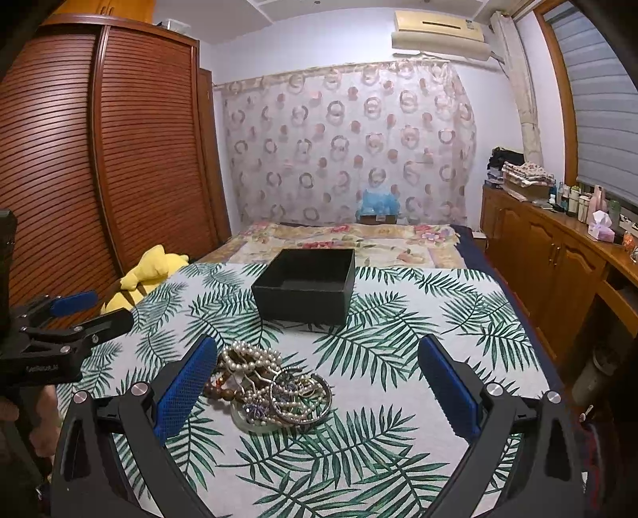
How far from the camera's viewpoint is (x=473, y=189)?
5.912 feet

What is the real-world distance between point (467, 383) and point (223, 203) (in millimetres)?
2552

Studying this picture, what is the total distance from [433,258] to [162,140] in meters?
1.470

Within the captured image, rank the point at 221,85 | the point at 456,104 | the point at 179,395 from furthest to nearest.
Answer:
the point at 221,85 > the point at 456,104 > the point at 179,395

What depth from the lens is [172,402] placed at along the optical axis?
2.58 inches

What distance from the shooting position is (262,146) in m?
2.057

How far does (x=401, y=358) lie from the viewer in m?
0.259

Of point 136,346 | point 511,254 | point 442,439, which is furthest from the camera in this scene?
point 511,254

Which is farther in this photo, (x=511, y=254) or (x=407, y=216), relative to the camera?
(x=407, y=216)

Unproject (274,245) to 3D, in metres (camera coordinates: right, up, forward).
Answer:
(-0.249, 0.137, 1.419)

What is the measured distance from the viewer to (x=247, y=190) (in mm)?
2294

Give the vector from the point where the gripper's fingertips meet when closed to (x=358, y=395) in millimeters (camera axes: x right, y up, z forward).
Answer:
(40, -91, 94)

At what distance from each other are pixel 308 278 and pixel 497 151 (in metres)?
2.080

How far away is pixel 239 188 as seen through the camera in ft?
7.565

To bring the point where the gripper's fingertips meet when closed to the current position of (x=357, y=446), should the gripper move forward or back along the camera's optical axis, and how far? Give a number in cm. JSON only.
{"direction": "forward", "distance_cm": 4.4}

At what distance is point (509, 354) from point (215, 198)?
5.257ft

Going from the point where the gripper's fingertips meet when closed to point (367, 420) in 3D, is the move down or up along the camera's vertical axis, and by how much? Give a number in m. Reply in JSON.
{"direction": "down", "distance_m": 0.106}

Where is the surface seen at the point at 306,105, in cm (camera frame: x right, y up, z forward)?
(-9.5, 143.9, 181.9)

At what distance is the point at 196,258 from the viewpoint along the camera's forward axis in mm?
1299

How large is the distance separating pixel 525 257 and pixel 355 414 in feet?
5.312

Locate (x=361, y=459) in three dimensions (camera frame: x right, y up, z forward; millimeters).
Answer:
(38, -162, 161)

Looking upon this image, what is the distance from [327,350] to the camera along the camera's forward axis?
0.286 metres

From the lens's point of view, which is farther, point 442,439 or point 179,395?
point 442,439

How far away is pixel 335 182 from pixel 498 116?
168.7 centimetres

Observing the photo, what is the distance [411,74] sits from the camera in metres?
1.481

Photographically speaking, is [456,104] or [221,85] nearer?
[456,104]

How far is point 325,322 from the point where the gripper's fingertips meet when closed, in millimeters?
200
